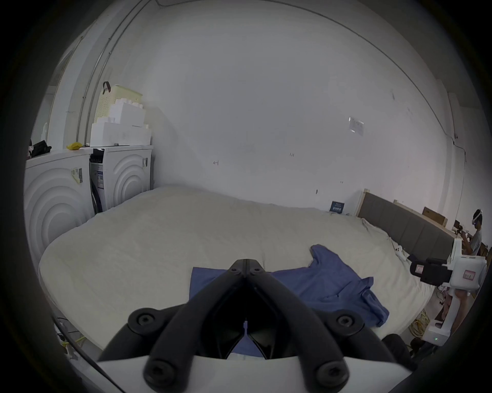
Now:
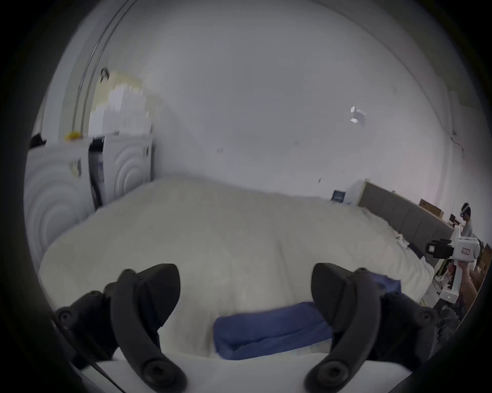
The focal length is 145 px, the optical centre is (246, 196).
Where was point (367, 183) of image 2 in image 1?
[366, 194]
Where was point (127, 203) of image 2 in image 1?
[124, 210]
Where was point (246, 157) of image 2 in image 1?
[242, 168]
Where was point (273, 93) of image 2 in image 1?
[268, 104]
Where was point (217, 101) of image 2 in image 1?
[214, 114]
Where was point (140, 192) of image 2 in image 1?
[137, 201]
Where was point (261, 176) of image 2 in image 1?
[257, 188]
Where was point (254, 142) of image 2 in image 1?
[250, 154]
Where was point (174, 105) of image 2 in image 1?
[173, 117]
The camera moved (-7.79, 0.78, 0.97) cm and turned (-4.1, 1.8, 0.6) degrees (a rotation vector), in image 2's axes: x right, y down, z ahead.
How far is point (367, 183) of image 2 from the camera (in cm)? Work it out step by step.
Match in image 1: (366, 194)
Lens distortion: too large to triangulate
Depth by eye: about 124.2 cm
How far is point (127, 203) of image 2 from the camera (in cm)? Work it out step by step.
Match in image 1: (124, 210)
Lens distortion: too large to triangulate
Depth by eye: about 58.2 cm
